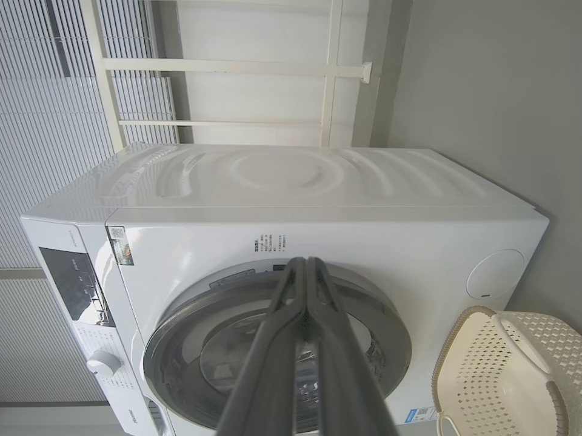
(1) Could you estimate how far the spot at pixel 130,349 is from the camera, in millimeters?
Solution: 507 millimeters
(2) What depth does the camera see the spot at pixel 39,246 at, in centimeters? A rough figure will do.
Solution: 41 centimeters
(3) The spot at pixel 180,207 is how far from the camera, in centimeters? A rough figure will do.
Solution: 44 centimeters
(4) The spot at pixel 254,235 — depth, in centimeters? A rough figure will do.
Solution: 43 centimeters
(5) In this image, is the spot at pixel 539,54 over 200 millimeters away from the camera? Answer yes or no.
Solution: yes
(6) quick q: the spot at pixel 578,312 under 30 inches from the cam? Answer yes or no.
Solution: yes
